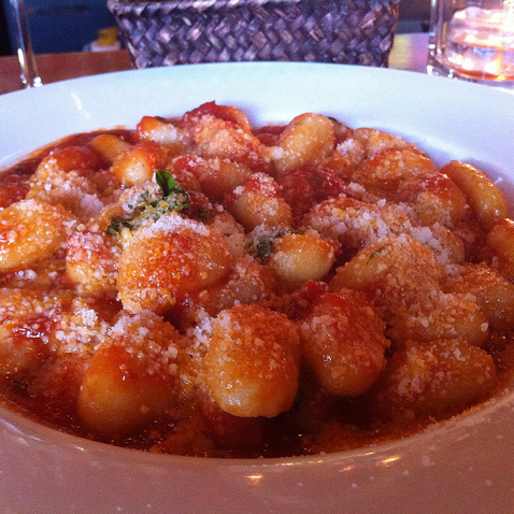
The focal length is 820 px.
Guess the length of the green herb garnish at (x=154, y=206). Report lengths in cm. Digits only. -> 3.0
